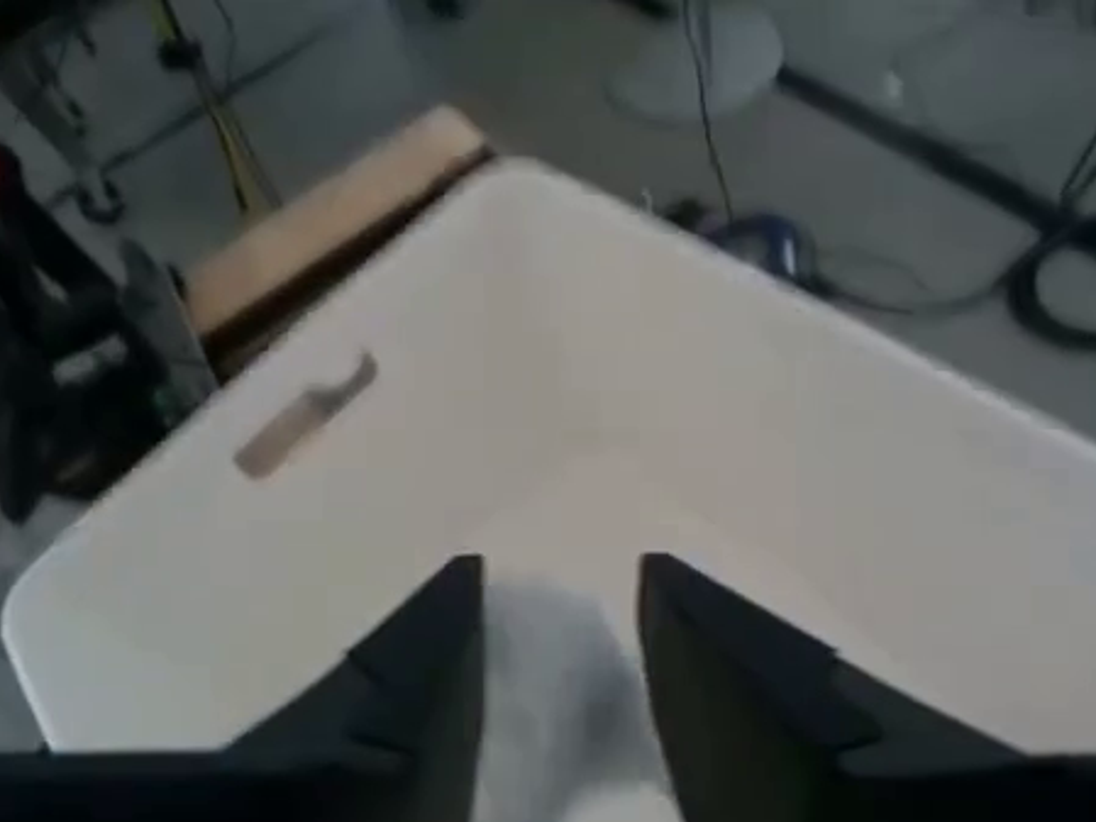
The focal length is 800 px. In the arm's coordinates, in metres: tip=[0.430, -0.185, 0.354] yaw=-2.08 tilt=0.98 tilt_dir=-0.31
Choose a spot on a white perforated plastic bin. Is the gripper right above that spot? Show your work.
White perforated plastic bin: at (1028, 550)
Going straight down, the gripper lands at: (669, 783)
Error right in the picture ≈ 0.126 m
Error up in the picture ≈ 0.075 m
Picture right, in the arm's axes = (cos(yaw), sin(yaw)) = (cos(-2.08), sin(-2.08)) = (-0.487, -0.873)
Picture up, in the arm's axes = (-sin(yaw), cos(yaw)) = (0.873, -0.487)
Move = error right · picture right + error up · picture up = 0.126 · (-0.487, -0.873) + 0.075 · (0.873, -0.487) = (0.004, -0.147) m
Goal = tip + move = (0.430, -0.185) + (0.004, -0.147) = (0.434, -0.332) m
Length of the move = √(0.004² + (-0.147)²) = 0.147 m
Lined up (within 0.02 m)? 0.147 ≥ 0.02, so no
